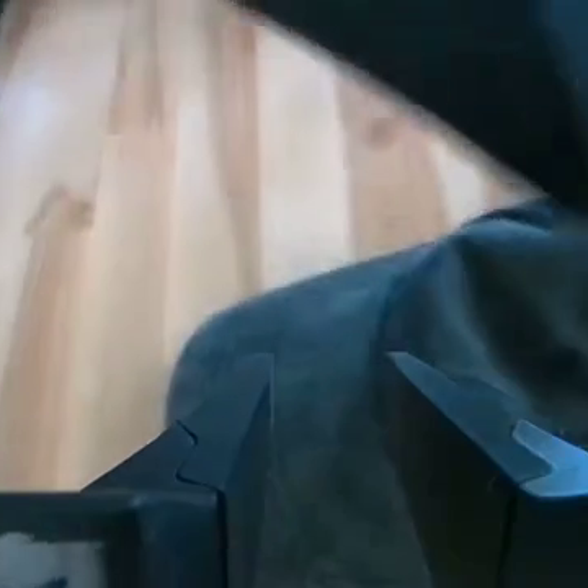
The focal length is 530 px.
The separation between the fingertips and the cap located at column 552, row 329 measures 12 cm.
